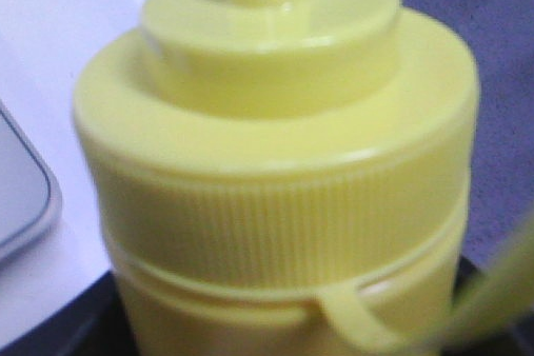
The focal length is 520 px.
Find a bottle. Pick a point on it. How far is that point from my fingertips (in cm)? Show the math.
Where the fingertips would meet: at (303, 288), depth ≈ 11.7 cm
Bottle: at (276, 132), depth ≈ 6.7 cm
Ahead = object depth − fingertip depth = 6.7 − 11.7 = -5.0 cm
Right of the fingertips ≈ -0.5 cm
Down from the fingertips ≈ -3.4 cm
Total distance = √(ahead² + right² + down²) = √((-5.0)² + (-0.5)² + (-3.4)²) = 6.1 cm
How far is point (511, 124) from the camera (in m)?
0.516
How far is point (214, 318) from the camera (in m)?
0.072
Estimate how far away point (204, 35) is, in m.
0.068
